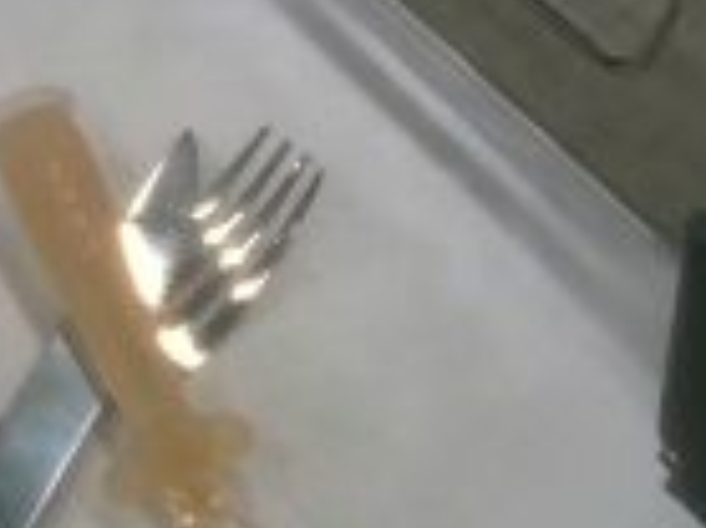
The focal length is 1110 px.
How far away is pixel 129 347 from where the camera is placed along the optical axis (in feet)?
0.639

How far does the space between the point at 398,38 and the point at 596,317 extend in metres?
0.080

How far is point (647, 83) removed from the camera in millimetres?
216

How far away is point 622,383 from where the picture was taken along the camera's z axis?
8.81 inches

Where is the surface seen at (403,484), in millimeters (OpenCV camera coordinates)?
(9, 40, 207)

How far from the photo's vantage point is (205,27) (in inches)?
10.06

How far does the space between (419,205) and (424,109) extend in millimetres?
26

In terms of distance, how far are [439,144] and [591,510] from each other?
0.276ft

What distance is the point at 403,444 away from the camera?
211 mm

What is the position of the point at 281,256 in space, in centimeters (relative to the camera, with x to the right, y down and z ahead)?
(-1.5, -0.2, 22.7)

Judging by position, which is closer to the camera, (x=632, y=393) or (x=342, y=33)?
(x=632, y=393)

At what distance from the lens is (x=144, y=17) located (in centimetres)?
25.4

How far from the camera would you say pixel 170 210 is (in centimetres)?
22.8

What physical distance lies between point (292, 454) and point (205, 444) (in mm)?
21

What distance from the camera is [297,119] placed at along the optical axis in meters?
0.246

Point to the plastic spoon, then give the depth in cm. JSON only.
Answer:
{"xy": [165, 444], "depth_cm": 19.1}

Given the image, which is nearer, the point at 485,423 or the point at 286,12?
the point at 485,423

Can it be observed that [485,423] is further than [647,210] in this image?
No
